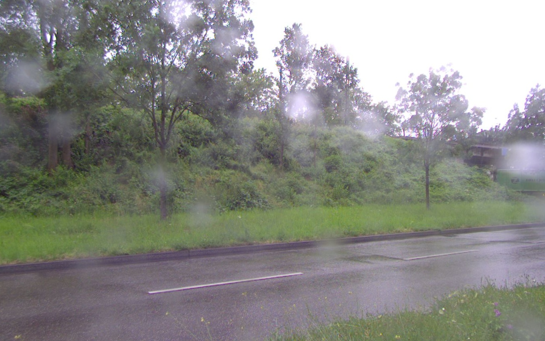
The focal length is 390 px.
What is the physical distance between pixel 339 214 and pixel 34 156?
13827 millimetres

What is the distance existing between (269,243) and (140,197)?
25.3 ft

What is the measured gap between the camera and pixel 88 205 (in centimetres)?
1460

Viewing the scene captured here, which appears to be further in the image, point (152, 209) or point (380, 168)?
point (380, 168)

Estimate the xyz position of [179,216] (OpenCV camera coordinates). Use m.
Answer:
(-3.30, 1.57, 13.70)

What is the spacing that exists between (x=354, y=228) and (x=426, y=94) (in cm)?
998

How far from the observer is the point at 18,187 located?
14438 mm

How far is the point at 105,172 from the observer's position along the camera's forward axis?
1665cm

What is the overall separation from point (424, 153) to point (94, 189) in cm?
1591

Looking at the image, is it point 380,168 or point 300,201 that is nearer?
point 300,201

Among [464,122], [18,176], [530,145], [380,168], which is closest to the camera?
[18,176]

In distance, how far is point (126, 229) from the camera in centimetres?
1151

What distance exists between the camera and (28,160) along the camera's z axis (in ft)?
54.7

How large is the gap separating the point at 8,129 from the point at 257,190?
11.8 m

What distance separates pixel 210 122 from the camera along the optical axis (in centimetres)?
1278

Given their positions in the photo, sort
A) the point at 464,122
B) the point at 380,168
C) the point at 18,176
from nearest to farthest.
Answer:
the point at 18,176 < the point at 464,122 < the point at 380,168

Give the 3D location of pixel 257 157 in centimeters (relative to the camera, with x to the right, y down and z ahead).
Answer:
(-93, -73, 2377)

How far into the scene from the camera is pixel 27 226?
10.8 m

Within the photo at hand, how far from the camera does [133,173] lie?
59.8ft

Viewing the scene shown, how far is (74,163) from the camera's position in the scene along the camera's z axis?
17.4 metres

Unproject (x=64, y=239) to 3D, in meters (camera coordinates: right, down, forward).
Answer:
(-4.85, 1.55, 8.86)

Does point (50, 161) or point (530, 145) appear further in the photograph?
point (530, 145)

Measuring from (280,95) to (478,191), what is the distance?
16.7 metres
